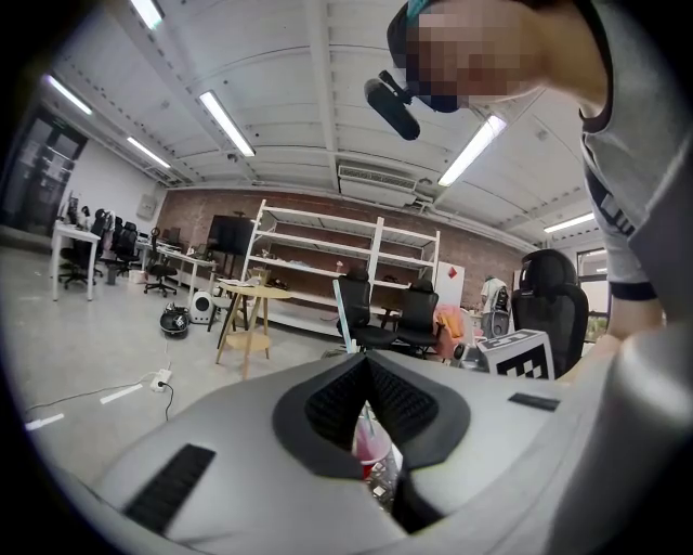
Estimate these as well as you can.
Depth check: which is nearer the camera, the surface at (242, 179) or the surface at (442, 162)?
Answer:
The surface at (442, 162).
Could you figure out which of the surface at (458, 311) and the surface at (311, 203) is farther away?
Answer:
The surface at (311, 203).
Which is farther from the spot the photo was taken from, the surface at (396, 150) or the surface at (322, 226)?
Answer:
The surface at (322, 226).
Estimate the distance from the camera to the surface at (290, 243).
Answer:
Around 2.52 meters.
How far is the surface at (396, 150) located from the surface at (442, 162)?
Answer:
Around 0.66 meters.
